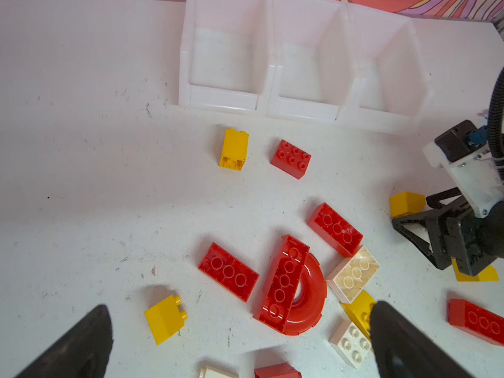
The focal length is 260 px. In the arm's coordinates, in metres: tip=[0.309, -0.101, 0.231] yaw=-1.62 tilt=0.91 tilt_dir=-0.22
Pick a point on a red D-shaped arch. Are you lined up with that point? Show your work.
Red D-shaped arch: pixel (290, 287)
Where the gripper would land if lowered straight down: (194, 306)
Gap right in the image ≈ 0.108 m
Gap up in the image ≈ 0.018 m
Image right, in the arm's axes = (cos(yaw), sin(yaw)) = (cos(-1.62), sin(-1.62)) = (-0.049, -0.999)
Image up, in the arm's axes = (-sin(yaw), cos(yaw)) = (0.999, -0.049)
Move = gap right * image right + gap up * image up = 0.108 * (-0.049, -0.999) + 0.018 * (0.999, -0.049) = (0.013, -0.109) m
Target = tip + move = (0.309, -0.101) + (0.013, -0.109) = (0.322, -0.210) m
Distance to move = sqrt(0.013^2 + (-0.109)^2) = 0.110 m
Lined up (within 0.02 m)? 0.110 >= 0.02, so no
